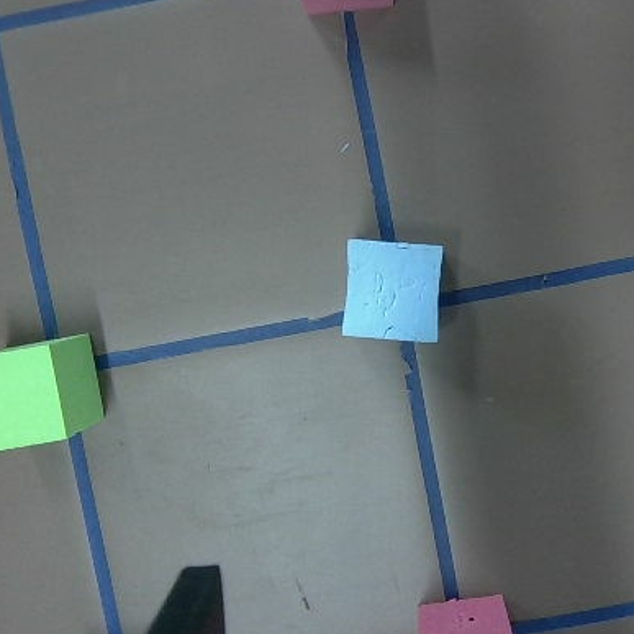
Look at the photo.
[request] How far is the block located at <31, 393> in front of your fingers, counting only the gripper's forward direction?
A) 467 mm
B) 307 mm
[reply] B
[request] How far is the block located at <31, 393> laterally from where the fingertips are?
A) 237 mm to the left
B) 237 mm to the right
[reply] A
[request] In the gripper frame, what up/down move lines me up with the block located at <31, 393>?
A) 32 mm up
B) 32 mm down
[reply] B
